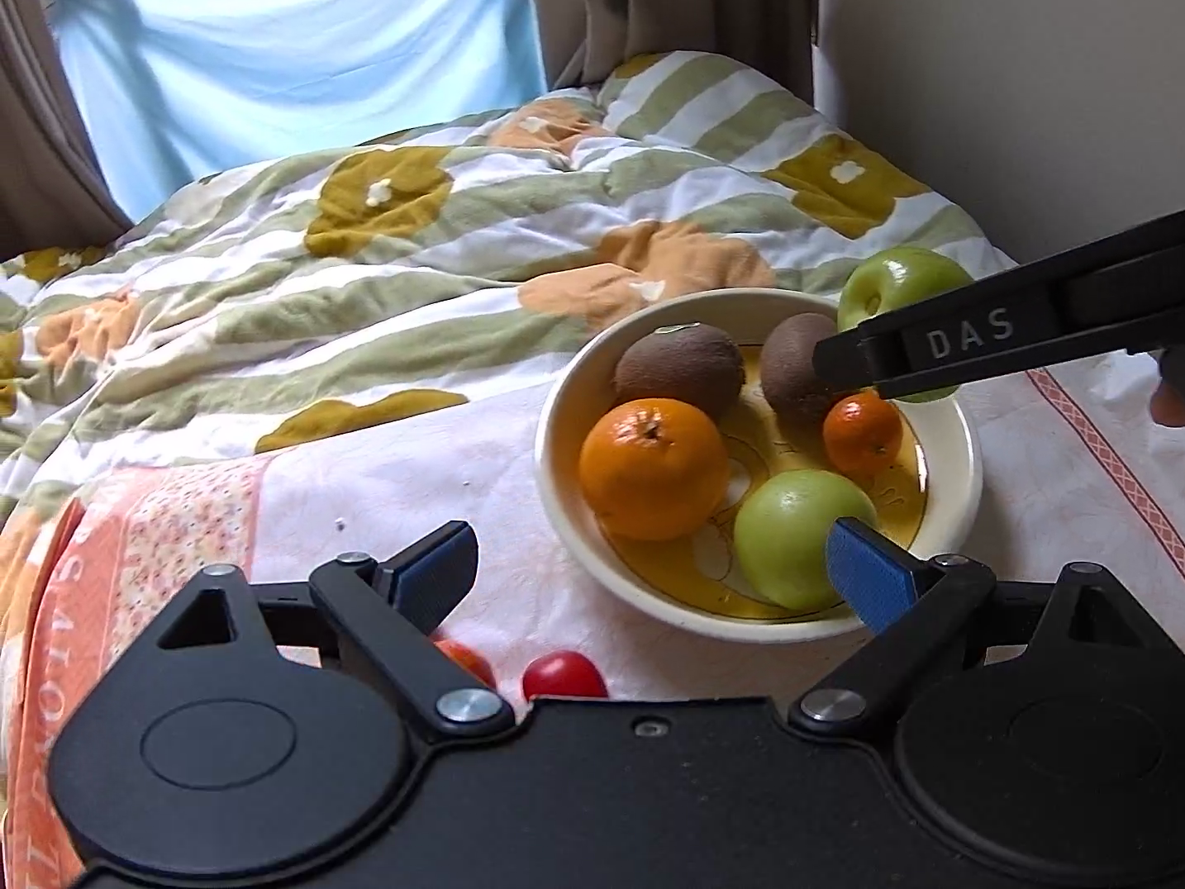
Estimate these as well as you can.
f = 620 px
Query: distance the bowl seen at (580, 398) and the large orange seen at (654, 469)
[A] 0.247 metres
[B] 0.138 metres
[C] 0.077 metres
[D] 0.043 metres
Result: C
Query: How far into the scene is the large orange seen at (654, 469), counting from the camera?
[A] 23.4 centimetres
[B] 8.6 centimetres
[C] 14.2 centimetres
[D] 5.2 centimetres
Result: A
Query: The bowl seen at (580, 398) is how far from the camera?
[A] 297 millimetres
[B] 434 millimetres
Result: A
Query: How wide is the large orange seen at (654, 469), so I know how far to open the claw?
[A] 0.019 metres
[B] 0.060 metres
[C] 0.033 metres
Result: B
